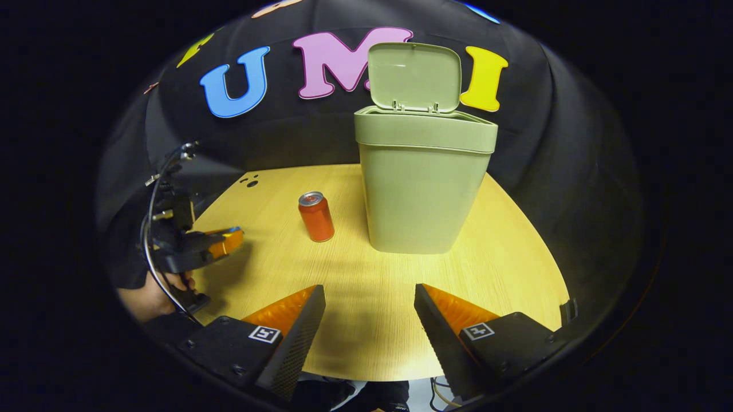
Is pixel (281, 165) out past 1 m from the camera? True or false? false
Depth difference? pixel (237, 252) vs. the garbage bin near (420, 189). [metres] 0.130
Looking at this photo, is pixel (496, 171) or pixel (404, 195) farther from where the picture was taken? pixel (496, 171)
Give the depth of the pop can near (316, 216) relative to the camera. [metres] 0.356
